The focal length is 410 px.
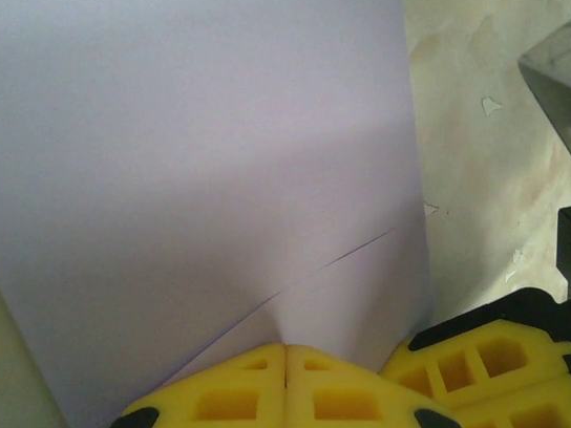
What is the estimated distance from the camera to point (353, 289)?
0.109 meters

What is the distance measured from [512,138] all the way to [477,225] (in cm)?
4.2

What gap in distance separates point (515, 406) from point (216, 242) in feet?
0.239

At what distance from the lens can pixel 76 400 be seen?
66 mm

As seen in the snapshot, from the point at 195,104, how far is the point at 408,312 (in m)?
0.092

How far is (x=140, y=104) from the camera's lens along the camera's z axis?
6.7 centimetres

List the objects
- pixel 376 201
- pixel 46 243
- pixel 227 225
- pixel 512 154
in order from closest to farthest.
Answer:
pixel 46 243 → pixel 227 225 → pixel 376 201 → pixel 512 154

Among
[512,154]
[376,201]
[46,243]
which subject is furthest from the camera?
[512,154]

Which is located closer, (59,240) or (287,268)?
(59,240)

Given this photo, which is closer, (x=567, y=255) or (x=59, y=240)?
(x=59, y=240)

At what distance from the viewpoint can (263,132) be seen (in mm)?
85

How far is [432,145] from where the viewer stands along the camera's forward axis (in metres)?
0.127

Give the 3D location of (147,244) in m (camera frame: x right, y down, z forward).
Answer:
(-0.024, 0.005, 0.071)

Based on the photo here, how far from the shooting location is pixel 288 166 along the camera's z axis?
90 millimetres

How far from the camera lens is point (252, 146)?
0.083 m

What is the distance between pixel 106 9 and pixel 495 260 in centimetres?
16.4

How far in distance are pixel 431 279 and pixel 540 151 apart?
9.8 centimetres

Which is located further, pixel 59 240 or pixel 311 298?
pixel 311 298

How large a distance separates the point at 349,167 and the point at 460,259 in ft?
0.231

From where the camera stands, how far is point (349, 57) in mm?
98

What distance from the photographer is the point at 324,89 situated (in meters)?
0.094

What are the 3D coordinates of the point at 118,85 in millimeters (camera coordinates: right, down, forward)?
(-26, -20, 65)

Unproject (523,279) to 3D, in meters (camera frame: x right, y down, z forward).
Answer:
(0.111, 0.031, 0.192)
